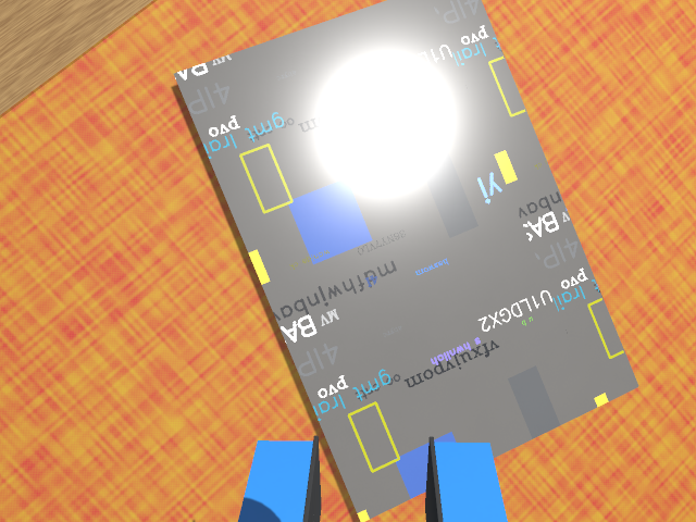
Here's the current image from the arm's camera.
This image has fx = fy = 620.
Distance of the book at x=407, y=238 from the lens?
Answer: 0.27 m
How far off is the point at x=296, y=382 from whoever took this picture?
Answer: 0.27 m
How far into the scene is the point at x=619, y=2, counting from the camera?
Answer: 0.30 m
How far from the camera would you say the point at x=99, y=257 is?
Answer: 0.27 m
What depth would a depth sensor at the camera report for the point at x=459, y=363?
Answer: 0.27 m
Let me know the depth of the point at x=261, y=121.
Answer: 0.27 m
